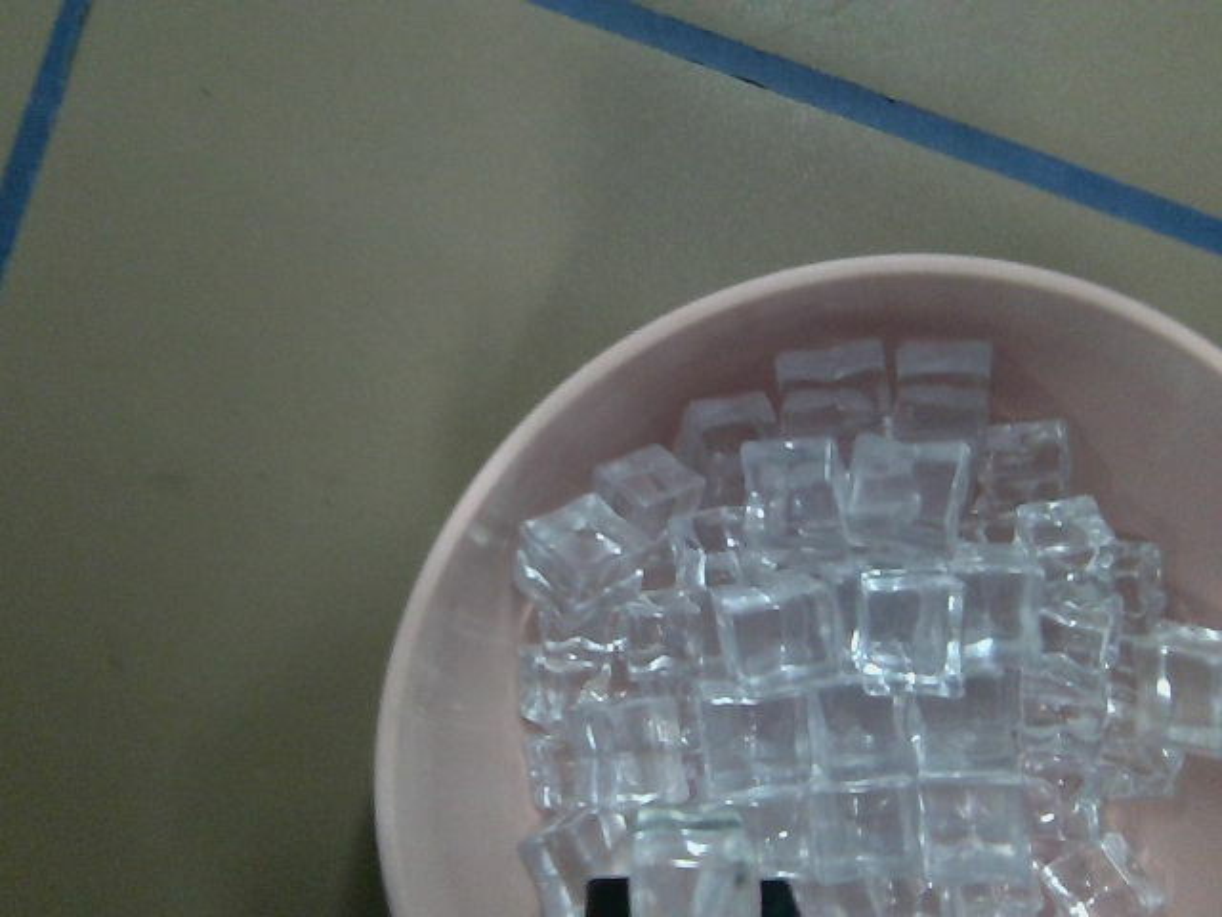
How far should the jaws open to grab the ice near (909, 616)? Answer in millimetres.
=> 24 mm
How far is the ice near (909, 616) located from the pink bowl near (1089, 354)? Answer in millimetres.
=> 68 mm
